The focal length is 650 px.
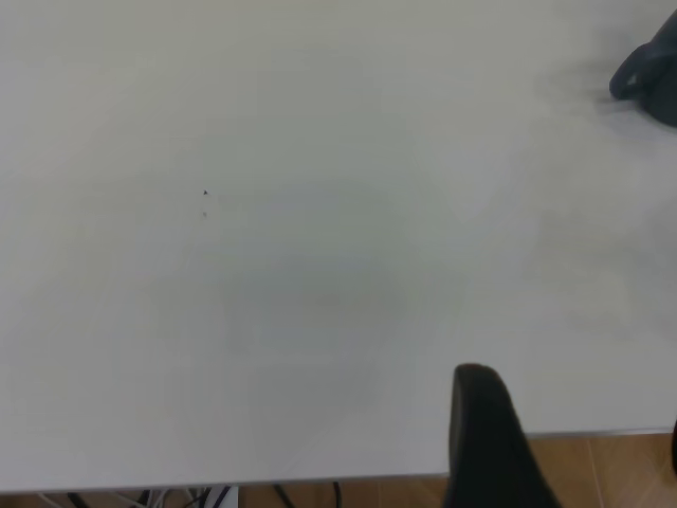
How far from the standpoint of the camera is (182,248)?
52.7 centimetres

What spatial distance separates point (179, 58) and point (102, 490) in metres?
0.387

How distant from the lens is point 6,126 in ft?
1.905

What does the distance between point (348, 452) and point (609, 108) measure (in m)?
0.385

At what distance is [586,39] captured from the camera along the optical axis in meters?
0.628

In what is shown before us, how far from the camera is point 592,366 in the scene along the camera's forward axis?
48.3cm

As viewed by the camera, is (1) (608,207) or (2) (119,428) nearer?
(2) (119,428)

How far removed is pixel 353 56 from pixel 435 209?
18.2 centimetres

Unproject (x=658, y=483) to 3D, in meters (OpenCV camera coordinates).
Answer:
(0.658, 0.467, 1.378)

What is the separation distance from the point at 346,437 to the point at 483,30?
0.412m

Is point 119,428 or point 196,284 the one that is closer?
point 119,428

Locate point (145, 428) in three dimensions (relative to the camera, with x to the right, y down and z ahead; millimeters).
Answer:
(-142, 118, 463)

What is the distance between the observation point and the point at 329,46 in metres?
0.625

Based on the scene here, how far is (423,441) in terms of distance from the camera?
18.05 inches

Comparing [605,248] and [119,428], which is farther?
[605,248]

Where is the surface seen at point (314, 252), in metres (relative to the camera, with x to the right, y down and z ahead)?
(-0.025, -0.008, 0.525)

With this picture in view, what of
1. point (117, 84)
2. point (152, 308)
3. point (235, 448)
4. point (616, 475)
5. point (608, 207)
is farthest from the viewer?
point (616, 475)

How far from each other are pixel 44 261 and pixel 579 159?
1.486 ft

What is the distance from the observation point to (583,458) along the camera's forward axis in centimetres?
139.9

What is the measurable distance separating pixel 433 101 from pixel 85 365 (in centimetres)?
37.0

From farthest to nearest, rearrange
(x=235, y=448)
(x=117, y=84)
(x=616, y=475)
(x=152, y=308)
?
(x=616, y=475) > (x=117, y=84) > (x=152, y=308) > (x=235, y=448)

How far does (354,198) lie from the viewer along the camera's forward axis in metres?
0.548

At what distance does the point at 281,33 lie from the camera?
0.632 meters
